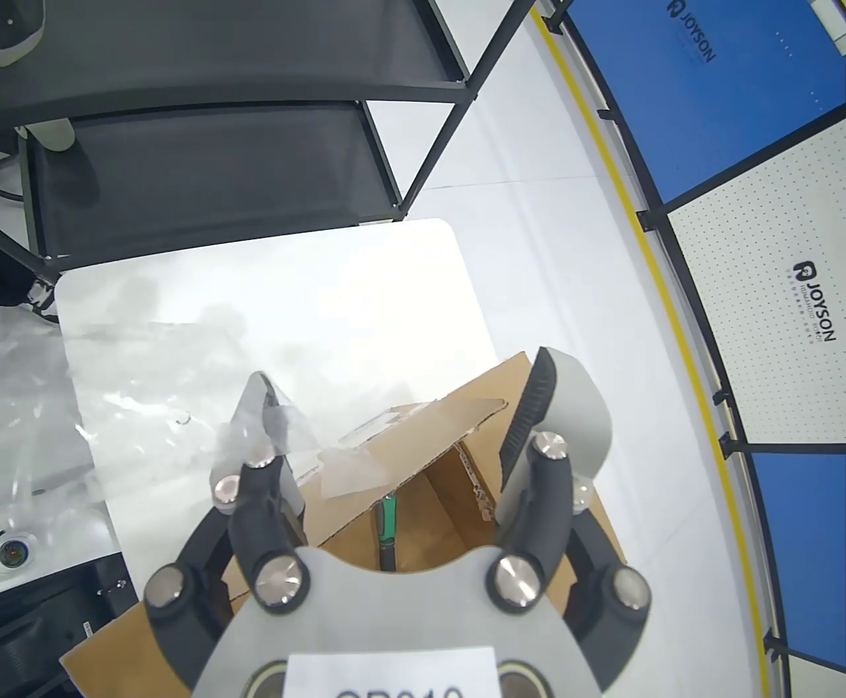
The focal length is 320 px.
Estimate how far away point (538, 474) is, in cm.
7.8
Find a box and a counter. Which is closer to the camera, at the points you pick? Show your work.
Box: pixel (424, 448), depth ≈ 23.2 cm
Counter: pixel (277, 290), depth ≈ 47.3 cm
Compare the depths: 23.2 < 47.3
Answer: box
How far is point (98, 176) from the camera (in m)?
0.617
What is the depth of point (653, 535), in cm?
147.5
